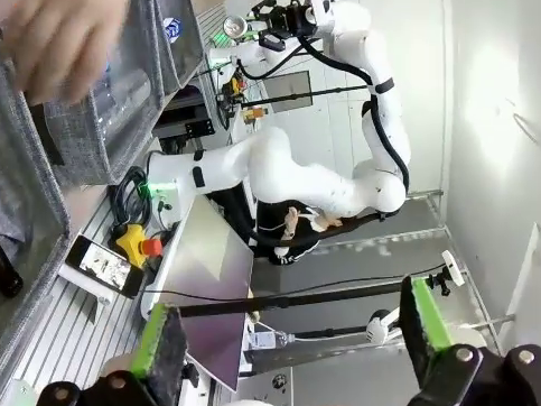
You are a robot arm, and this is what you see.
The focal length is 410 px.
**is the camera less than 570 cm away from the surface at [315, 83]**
Yes

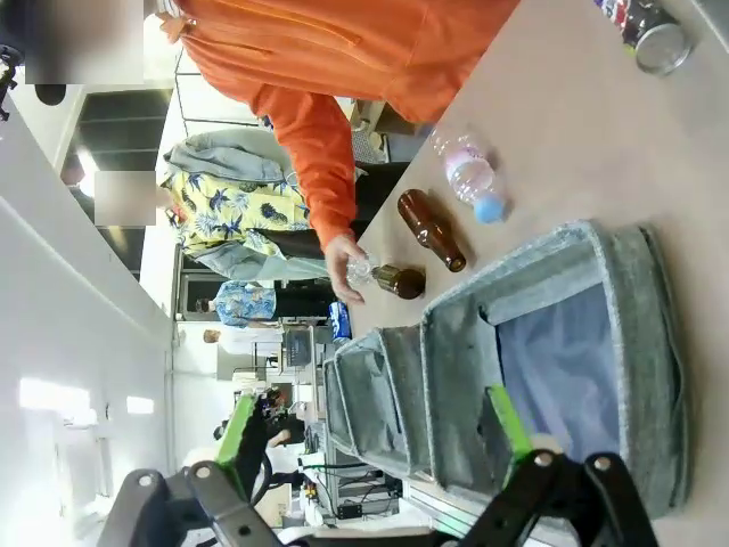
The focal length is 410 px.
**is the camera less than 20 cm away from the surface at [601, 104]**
No

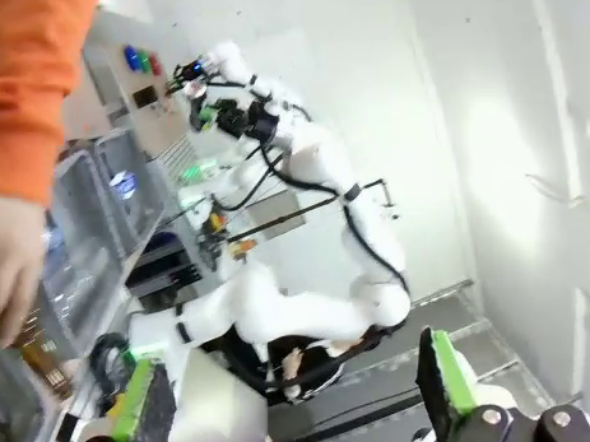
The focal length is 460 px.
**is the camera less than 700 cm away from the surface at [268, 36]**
Yes

